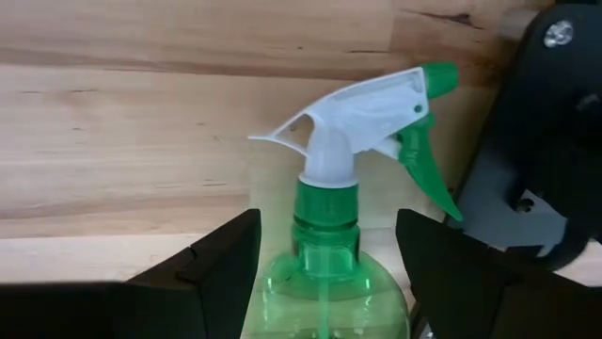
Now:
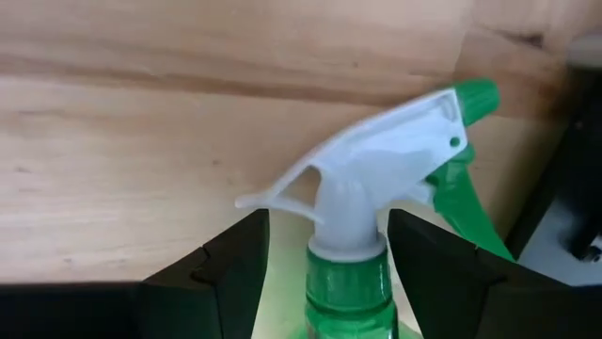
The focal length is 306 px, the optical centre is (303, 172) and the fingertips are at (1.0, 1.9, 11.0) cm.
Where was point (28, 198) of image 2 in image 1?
[82, 148]
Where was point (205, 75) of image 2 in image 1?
[190, 61]
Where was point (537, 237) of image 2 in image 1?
[477, 187]
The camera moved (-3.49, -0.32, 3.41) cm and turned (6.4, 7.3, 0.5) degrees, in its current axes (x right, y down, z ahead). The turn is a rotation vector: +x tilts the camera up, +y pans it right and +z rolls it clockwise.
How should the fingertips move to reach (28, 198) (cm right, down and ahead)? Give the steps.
Match in image 1: (82, 148)
Lens distortion: small
With the camera's turn undone = (82, 148) rotated by (-6.4, -7.3, -0.5) degrees = (17, 184)
Parallax in y = 184 - 198 = -14 px
Pixels from centre = 184 - 172 = 12 px
Depth = (focal length * move down - pixels from centre * move ahead) / parallax = (306 * (-0.32) - 12 * 3.41) / (-14) = (-97.92 - 40.92) / (-14) = -138.84 / (-14) = 9.9 cm
Right of the camera: about -9.1 cm
Down from the camera: about 0.8 cm
From the fingertips = (right, down, depth) - fingertips = (-9.1, 0.8, 9.9) - (1.0, 1.9, 11.0) = (-10.1, -1.1, -1.1) cm
Would closing now pinch that exact spot? no
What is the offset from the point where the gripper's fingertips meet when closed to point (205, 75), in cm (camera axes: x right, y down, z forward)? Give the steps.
Match in image 1: (190, 61)
Lens distortion: small
With the camera's turn undone = (190, 61) rotated by (-6.4, -7.3, -0.5) degrees = (147, 94)
Parallax in x = 147 - 205 = -58 px
Pixels from centre = 147 - 303 = -156 px
Depth = (focal length * move right - pixels from centre * move ahead) / parallax = (306 * (-3.49) - (-156) * 3.41) / (-58) = (-1067.94 - (-531.96)) / (-58) = -535.98 / (-58) = 9.2 cm
Right of the camera = (x - centre x) * depth / focal length = (205 - 303) * 9.2 / 306 = -2.9 cm
Down from the camera = (y - centre y) * depth / focal length = (75 - 172) * 9.2 / 306 = -2.9 cm
From the fingertips = (right, down, depth) - fingertips = (-2.9, -2.9, 9.2) - (1.0, 1.9, 11.0) = (-3.9, -4.8, -1.8) cm
Would closing now pinch that exact spot? no
